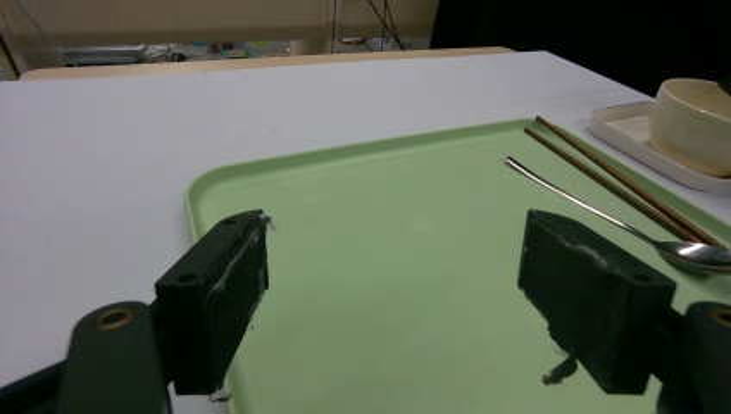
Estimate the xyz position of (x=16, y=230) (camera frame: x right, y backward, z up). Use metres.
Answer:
(-0.215, -0.228, -0.014)

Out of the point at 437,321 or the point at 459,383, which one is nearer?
the point at 459,383

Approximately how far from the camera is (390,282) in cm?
22.8

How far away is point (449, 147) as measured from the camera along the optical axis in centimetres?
36.3

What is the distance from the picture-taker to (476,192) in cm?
31.0

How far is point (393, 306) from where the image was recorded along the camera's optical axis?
8.43 inches

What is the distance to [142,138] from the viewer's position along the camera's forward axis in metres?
0.323

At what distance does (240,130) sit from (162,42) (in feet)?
4.433

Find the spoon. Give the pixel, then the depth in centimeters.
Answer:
[604,214], 30.6 centimeters

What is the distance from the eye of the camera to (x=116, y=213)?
24.9 cm

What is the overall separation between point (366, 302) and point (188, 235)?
0.405ft

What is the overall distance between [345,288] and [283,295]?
36mm

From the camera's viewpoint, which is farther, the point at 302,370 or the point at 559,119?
the point at 559,119

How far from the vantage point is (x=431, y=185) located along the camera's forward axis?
31.0cm

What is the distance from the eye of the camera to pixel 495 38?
143.4 centimetres

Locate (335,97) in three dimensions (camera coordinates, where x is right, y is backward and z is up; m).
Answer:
(-0.035, -0.429, 0.126)

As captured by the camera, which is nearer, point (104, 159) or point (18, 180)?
point (18, 180)

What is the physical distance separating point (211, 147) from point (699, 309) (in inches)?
12.98
